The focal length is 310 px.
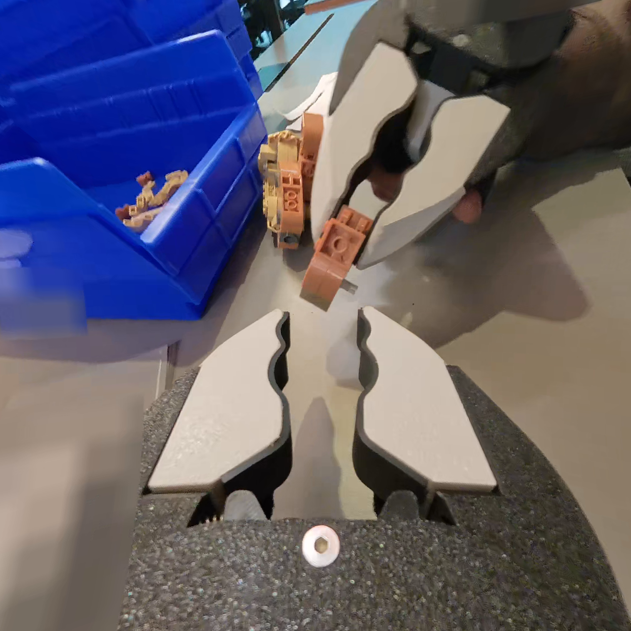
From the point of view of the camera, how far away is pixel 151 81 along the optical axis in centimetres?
30.5

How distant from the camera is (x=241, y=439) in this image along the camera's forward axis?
0.070 metres

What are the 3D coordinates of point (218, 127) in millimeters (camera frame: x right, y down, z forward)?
(-94, -183, 320)

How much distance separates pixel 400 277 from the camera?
8.94 inches

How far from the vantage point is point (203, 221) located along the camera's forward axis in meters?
0.226

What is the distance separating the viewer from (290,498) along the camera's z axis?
150 mm

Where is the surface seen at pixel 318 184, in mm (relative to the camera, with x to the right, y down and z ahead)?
(2, -60, 146)

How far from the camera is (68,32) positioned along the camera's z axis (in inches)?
12.06

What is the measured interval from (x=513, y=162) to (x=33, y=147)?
1.692 ft

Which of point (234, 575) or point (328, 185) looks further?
point (328, 185)

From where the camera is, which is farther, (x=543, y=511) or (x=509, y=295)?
(x=509, y=295)

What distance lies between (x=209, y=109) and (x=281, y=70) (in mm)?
808

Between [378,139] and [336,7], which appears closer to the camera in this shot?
[378,139]

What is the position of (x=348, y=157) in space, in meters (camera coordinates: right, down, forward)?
(0.015, -0.070, 0.142)

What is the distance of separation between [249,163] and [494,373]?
0.257 meters

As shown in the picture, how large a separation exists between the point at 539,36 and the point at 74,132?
42.6 centimetres

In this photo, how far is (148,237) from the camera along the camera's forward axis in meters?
0.186

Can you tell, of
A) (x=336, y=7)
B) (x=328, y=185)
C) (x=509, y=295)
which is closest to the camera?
(x=328, y=185)

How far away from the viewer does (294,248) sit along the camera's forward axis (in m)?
0.265

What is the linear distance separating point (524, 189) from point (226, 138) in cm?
24.7

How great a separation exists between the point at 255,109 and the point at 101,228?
0.197m

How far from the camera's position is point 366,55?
5.84 inches

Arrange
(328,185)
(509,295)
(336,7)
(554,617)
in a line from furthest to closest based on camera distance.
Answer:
(336,7) → (509,295) → (328,185) → (554,617)
